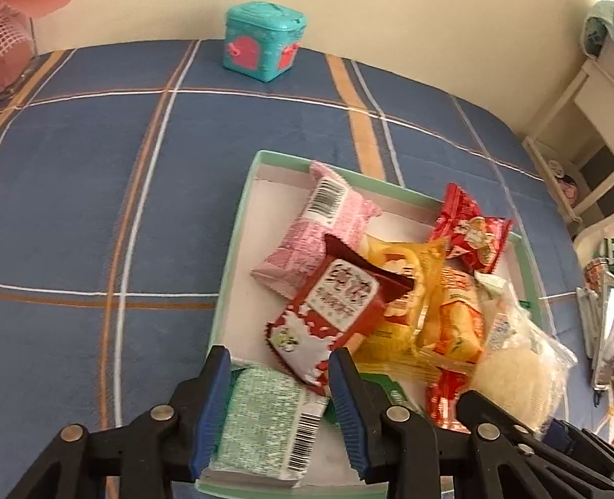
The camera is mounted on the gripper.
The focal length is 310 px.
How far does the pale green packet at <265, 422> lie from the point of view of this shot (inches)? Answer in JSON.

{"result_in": 5.6}

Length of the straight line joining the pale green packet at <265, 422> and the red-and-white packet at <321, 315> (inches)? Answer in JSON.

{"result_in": 2.6}

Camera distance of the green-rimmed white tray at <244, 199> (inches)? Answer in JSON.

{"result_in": 8.1}

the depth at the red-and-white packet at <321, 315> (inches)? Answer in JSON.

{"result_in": 6.5}

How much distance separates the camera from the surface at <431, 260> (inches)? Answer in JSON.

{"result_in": 8.1}

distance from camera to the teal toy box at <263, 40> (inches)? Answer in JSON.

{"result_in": 11.3}

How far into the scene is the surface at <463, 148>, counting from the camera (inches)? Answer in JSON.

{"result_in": 15.6}

